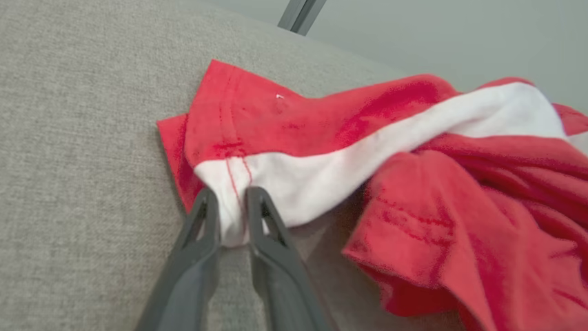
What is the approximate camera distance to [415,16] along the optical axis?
624mm

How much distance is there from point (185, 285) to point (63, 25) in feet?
0.492

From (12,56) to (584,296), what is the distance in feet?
0.759

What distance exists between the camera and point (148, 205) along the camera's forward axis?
4.22 inches

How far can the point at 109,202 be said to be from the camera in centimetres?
10.1

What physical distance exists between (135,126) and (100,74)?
3.4cm

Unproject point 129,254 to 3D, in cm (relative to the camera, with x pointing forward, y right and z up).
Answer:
(9.5, -4.8, -2.6)

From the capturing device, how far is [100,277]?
0.285 ft

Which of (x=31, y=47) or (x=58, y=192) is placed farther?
(x=31, y=47)

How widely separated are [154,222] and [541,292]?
0.119 meters

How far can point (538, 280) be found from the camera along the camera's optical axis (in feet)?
0.373

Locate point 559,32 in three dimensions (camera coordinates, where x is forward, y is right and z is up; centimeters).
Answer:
(74.3, 53.6, 27.0)

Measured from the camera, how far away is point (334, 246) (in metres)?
0.136

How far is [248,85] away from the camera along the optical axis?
16.2cm

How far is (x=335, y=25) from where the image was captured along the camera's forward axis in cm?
59.7

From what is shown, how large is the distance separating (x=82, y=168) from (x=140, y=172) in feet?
0.063

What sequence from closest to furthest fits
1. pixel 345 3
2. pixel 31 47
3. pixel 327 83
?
1. pixel 31 47
2. pixel 327 83
3. pixel 345 3

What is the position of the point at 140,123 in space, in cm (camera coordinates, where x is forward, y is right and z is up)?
(12.8, -6.1, 1.7)

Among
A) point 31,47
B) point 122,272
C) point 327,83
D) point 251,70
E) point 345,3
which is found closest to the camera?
point 122,272

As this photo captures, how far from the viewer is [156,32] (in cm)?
18.0

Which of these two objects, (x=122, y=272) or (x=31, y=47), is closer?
(x=122, y=272)

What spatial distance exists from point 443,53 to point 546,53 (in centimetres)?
25.7

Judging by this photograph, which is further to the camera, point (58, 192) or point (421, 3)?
point (421, 3)
